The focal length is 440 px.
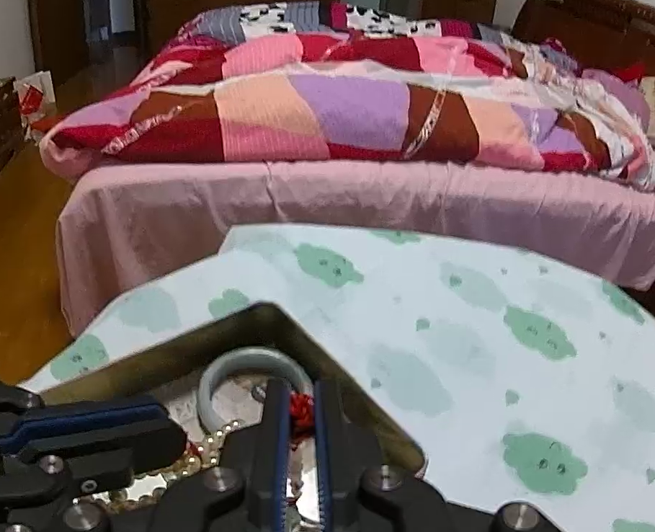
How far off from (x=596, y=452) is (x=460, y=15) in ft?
11.261

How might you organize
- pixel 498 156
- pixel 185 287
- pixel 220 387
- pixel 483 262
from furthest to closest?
1. pixel 498 156
2. pixel 483 262
3. pixel 185 287
4. pixel 220 387

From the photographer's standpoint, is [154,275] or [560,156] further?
[560,156]

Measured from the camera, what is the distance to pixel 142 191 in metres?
0.769

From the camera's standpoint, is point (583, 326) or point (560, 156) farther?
point (560, 156)

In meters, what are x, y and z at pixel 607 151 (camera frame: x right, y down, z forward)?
(0.783, -0.322, 1.021)

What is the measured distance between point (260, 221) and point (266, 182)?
0.250ft

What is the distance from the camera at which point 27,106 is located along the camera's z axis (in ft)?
6.961

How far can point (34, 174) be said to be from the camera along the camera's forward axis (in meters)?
1.674

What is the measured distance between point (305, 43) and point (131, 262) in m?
0.698

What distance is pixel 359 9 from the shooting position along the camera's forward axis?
1917mm

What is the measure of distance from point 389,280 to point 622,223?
952 millimetres

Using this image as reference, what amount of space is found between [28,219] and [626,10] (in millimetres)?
2825

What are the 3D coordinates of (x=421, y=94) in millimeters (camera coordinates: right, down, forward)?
(213, -381, 922)

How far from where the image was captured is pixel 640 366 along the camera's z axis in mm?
307

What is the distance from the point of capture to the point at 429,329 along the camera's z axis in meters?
0.331

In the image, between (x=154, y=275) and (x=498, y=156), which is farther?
(x=498, y=156)

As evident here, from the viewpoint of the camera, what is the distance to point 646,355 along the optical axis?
317 millimetres

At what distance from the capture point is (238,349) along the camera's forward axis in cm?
28.8

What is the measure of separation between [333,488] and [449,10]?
11.551 feet

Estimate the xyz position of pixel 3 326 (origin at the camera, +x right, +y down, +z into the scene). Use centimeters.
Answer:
(-90.8, 16.4, 99.5)

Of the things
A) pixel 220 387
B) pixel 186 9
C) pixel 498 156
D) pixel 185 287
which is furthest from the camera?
pixel 186 9

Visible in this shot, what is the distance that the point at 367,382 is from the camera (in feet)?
0.949
